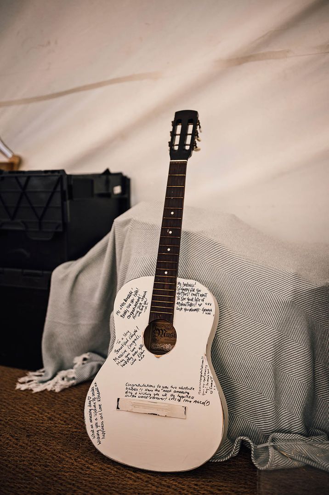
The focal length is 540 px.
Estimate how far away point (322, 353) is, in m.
1.529
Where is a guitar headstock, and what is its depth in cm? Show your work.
Pixel: (184, 135)
Endpoints: (179, 159), (189, 110)
Apparent size = √((189 - 179)² + (159 - 110)²) = 50 px
True size ≈ 15.3 cm
Distance = focal length · true size / apparent size = 540 · 15.3 / 50 = 165.2 cm
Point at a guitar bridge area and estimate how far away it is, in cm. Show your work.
Pixel: (151, 408)
Endpoints: (116, 403), (185, 412)
Apparent size = √((185 - 116)² + (412 - 403)²) = 70 px
True size ≈ 18.0 cm
Distance = focal length · true size / apparent size = 540 · 18.0 / 70 = 138.9 cm
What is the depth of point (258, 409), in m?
1.498
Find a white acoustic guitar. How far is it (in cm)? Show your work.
Pixel: (161, 353)
Endpoints: (151, 469), (183, 110)
Apparent size = √((183 - 151)² + (469 - 110)²) = 360 px
True size ≈ 95.6 cm
Distance = focal length · true size / apparent size = 540 · 95.6 / 360 = 143.4 cm
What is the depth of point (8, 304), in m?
1.987
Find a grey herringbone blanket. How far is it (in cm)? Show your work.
Pixel: (245, 334)
Endpoints: (67, 262), (327, 376)
Apparent size = √((327 - 67)² + (376 - 262)²) = 284 px
True size ≈ 82.4 cm
Distance = focal length · true size / apparent size = 540 · 82.4 / 284 = 156.7 cm
